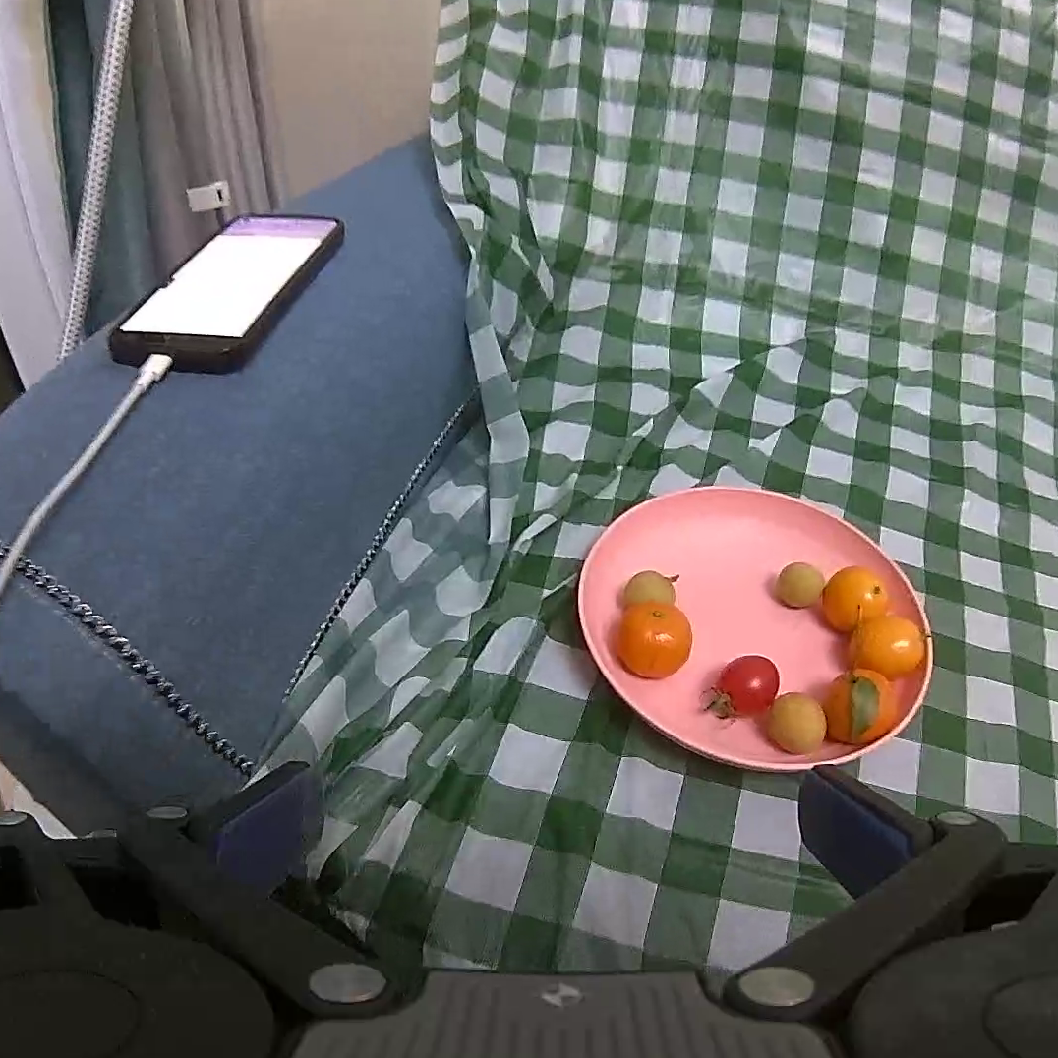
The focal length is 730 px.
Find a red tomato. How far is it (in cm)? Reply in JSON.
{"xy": [748, 684], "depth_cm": 35.1}
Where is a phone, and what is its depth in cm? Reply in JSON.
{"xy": [232, 291], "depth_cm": 32.1}
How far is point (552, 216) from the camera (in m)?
0.553
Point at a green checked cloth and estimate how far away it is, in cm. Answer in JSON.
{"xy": [930, 281], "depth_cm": 57.9}
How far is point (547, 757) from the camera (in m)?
0.347
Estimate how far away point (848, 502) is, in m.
0.486
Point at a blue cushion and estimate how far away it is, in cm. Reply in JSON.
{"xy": [193, 547], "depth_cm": 25.9}
